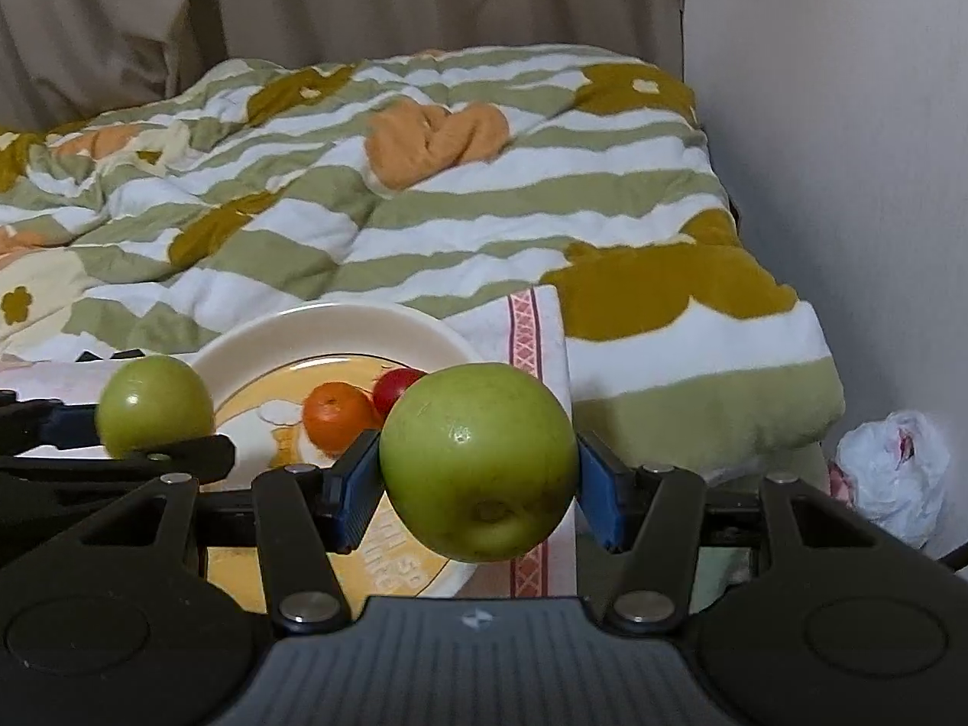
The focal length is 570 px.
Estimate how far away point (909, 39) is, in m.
0.418
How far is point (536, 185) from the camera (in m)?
0.745
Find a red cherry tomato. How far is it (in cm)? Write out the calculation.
Location: (392, 376)
Edges: (374, 406), (409, 367)
Size in the image = sqrt((409 - 374)^2 + (406 - 367)^2) = 52 px
Physical size: about 2.6 cm
Distance = focal length * physical size / size in the image = 570 * 2.6 / 52 = 28.5 cm
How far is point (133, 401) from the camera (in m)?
0.191
